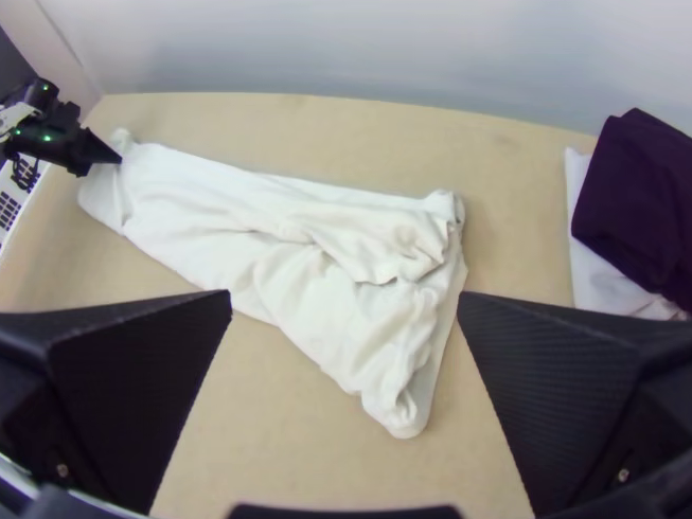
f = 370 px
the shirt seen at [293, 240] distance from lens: 36.8 centimeters
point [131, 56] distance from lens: 72.5 centimeters
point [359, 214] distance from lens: 32.9 centimeters
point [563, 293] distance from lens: 30.4 centimeters
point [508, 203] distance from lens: 35.5 centimeters
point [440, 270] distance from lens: 31.5 centimeters
